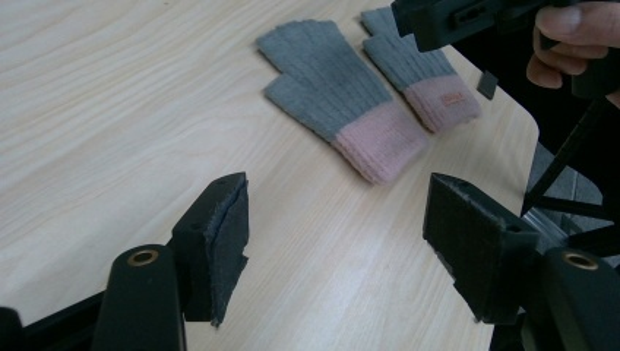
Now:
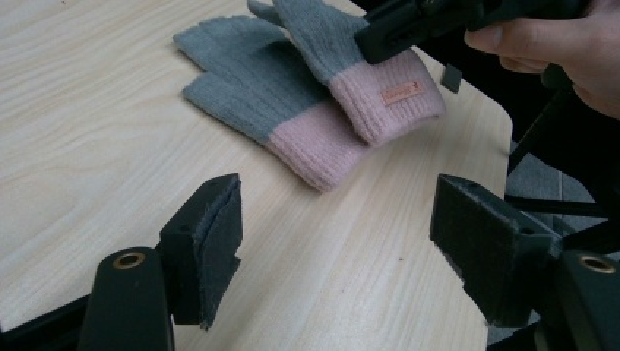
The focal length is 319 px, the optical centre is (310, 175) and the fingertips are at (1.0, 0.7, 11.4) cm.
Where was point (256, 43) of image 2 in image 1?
[322, 47]
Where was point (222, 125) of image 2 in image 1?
[296, 122]
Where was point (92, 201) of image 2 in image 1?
[204, 181]
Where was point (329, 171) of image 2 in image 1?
[384, 170]
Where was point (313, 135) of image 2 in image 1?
[371, 137]
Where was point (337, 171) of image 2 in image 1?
[390, 170]
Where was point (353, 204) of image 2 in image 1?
[397, 197]
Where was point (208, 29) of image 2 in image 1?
[283, 33]
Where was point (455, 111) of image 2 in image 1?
[487, 118]
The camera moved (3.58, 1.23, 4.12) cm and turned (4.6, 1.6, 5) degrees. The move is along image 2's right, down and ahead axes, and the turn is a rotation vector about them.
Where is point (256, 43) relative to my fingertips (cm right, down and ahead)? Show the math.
Same point in image 1: (322, 47)
Lens distortion: small
Without the rotation = (322, 47) rotated by (-4.6, -1.6, -5) degrees = (303, 76)
Shift in x = 303 − 256 = 47 px
Pixels from centre = 303 − 310 = -7 px
Depth = (focal length × move right − pixels from centre × move ahead) ÷ shift = (319 × 3.58 − (-7) × 4.12) ÷ 47 = (1142.02 − (-28.84)) ÷ 47 = 1170.86 ÷ 47 = 24.9 cm
Right of the camera = (x − centre x) × depth ÷ focal length = (256 − 310) × 24.9 ÷ 319 = -4.2 cm
Down from the camera = (y − centre y) × depth ÷ focal length = (43 − 175) × 24.9 ÷ 319 = -10.3 cm
From the fingertips = (right, down, depth) − fingertips = (-4.2, -10.3, 24.9) − (1.0, 0.7, 11.4) = (-5.2, -11.0, 13.5) cm
If I closed now, would that point be between the fingertips? no
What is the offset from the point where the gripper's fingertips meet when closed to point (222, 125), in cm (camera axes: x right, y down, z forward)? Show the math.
Same point in image 1: (296, 122)
Lens distortion: small
Without the rotation = (296, 122) rotated by (-4.6, -1.6, -5) degrees = (284, 150)
Shift in x = 284 − 222 = 62 px
Pixels from centre = 284 − 310 = -26 px
Depth = (focal length × move right − pixels from centre × move ahead) ÷ shift = (319 × 3.58 − (-26) × 4.12) ÷ 62 = (1142.02 − (-107.12)) ÷ 62 = 1249.14 ÷ 62 = 20.1 cm
Right of the camera = (x − centre x) × depth ÷ focal length = (222 − 310) × 20.1 ÷ 319 = -5.5 cm
Down from the camera = (y − centre y) × depth ÷ focal length = (125 − 175) × 20.1 ÷ 319 = -3.2 cm
From the fingertips = (right, down, depth) − fingertips = (-5.5, -3.2, 20.1) − (1.0, 0.7, 11.4) = (-6.5, -3.9, 8.7) cm
If I closed now, would that point be between the fingertips? no
